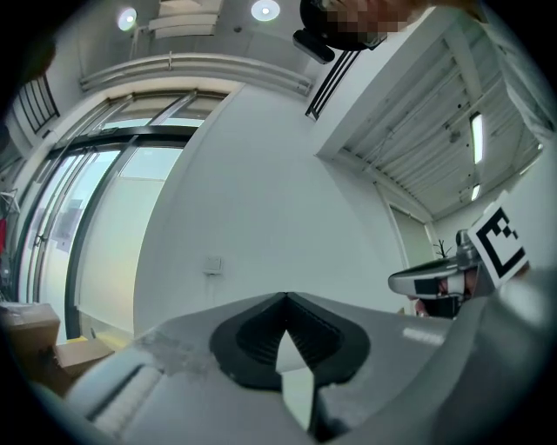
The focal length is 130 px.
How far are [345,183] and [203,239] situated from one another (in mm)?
1371

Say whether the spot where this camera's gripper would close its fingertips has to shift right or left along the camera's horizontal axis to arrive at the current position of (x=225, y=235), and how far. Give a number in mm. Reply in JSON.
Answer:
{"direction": "left", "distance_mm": 299}

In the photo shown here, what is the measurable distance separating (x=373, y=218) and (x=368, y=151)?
37.12 inches

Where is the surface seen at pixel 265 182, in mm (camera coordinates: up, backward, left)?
(294, -874, 119)

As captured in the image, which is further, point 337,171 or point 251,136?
point 337,171

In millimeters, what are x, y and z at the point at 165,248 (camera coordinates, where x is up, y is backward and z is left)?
(-108, -502, 556)

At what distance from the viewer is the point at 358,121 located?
0.887 metres

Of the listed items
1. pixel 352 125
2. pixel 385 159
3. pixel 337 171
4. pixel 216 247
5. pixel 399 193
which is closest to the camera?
pixel 216 247

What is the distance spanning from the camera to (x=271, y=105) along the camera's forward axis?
4.982ft

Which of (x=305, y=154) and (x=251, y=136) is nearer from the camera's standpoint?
(x=251, y=136)

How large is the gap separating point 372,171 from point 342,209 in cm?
108.7

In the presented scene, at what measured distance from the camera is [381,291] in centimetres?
90.0

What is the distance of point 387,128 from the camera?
1071mm

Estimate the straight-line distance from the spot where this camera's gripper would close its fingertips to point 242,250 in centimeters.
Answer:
58.4

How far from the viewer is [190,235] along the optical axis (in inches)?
22.55

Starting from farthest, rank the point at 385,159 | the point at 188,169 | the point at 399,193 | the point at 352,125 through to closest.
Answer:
the point at 399,193 → the point at 385,159 → the point at 352,125 → the point at 188,169

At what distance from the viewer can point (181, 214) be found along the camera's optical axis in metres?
0.591

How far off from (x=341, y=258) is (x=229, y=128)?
1.445 metres

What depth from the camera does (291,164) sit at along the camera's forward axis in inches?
41.87

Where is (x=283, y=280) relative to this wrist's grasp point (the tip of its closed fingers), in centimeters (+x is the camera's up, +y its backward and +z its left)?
(-23.7, -55.4, 0.3)

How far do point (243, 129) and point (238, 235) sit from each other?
104.3 centimetres

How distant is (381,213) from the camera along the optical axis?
139.0cm

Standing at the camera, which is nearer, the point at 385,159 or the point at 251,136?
the point at 251,136

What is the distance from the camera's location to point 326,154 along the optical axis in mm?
1258

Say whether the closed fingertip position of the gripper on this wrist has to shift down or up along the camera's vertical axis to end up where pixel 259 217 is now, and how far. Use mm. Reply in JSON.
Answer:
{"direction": "up", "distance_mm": 99}

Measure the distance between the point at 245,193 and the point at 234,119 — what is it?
958mm

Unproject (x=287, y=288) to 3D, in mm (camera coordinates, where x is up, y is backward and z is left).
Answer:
(-331, -654, -28)
